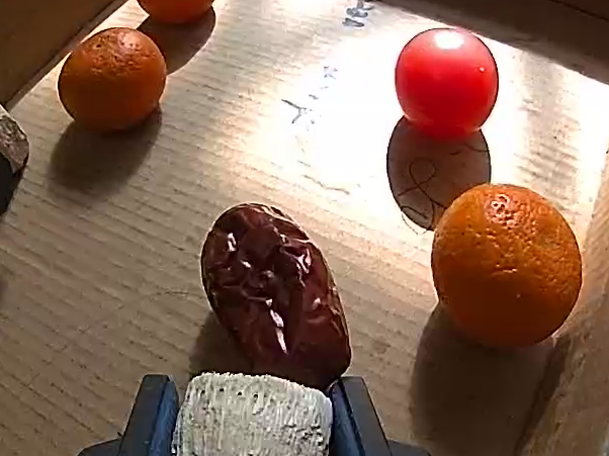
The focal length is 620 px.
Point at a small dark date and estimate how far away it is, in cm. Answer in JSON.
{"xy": [269, 289], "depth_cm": 12.3}
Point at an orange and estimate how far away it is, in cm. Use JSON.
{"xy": [506, 261], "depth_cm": 11.5}
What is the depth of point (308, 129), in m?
0.178
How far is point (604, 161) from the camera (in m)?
0.160
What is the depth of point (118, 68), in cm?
17.4
